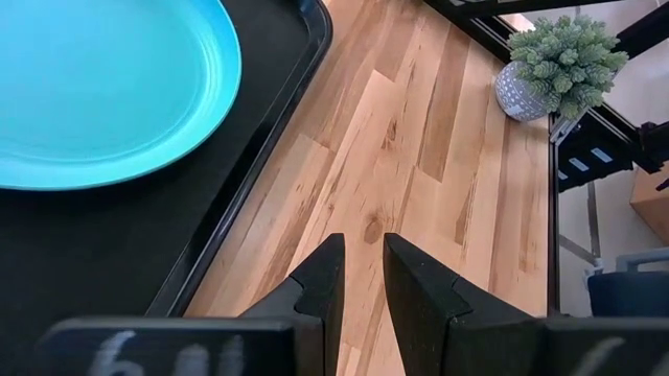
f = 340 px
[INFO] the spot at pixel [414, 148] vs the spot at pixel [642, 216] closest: The spot at pixel [414, 148]
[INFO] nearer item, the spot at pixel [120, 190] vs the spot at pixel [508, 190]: The spot at pixel [120, 190]
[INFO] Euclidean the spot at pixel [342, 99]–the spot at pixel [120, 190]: 241 mm
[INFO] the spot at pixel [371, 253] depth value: 334 mm
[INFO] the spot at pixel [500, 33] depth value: 573 mm
